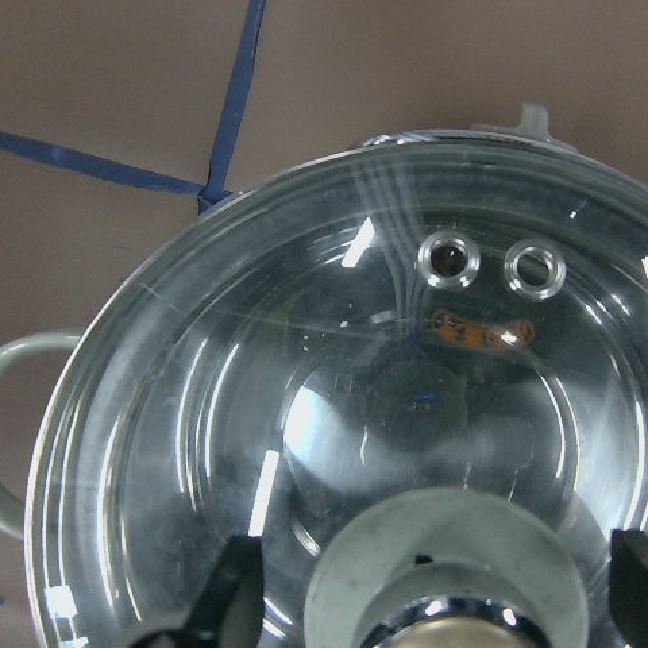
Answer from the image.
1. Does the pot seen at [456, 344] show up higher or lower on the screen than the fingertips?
higher
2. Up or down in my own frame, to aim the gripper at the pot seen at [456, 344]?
up
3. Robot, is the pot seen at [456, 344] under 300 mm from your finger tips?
yes
